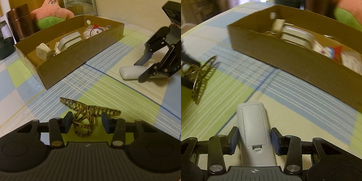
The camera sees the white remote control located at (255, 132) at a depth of 13.3 cm.
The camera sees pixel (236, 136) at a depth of 12.0 cm.
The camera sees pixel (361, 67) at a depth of 19.4 cm.
